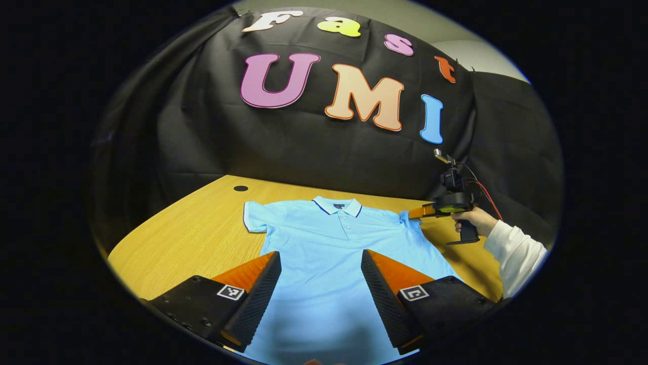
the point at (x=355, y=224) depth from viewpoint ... 42.5 centimeters
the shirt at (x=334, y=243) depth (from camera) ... 32.8 centimeters
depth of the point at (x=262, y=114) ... 52.5 centimeters
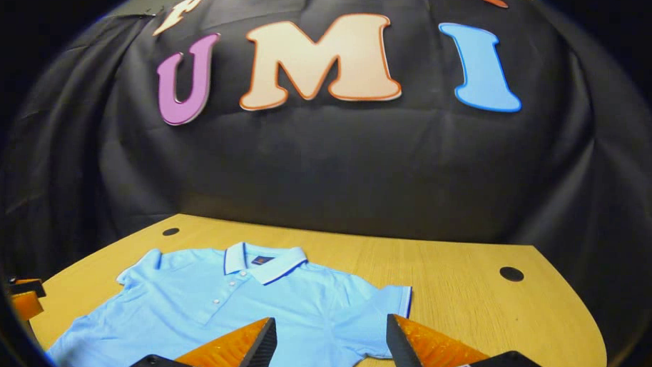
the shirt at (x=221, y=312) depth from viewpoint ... 24.5 centimeters
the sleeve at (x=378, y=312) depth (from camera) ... 24.9 centimeters
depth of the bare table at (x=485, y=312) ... 22.6 centimeters
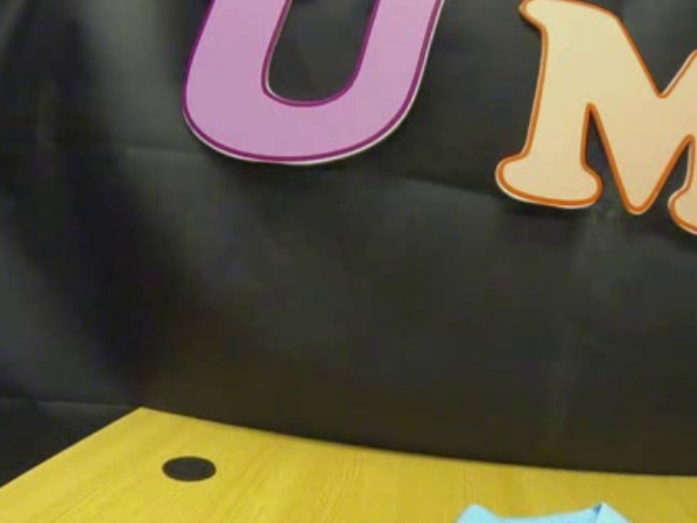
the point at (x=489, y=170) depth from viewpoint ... 50.5 centimeters
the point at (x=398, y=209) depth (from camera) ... 51.9 centimeters
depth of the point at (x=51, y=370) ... 56.2 centimeters
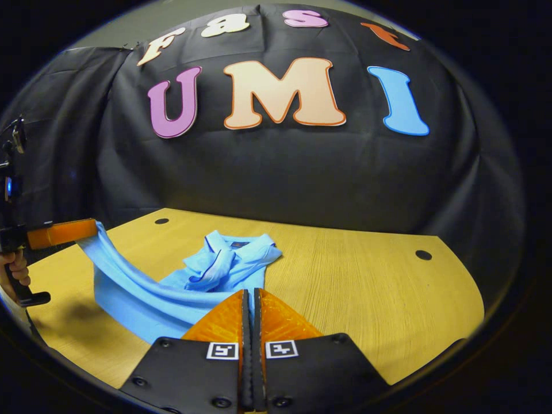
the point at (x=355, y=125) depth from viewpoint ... 44.1 centimeters
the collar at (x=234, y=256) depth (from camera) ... 35.3 centimeters
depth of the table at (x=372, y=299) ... 25.7 centimeters
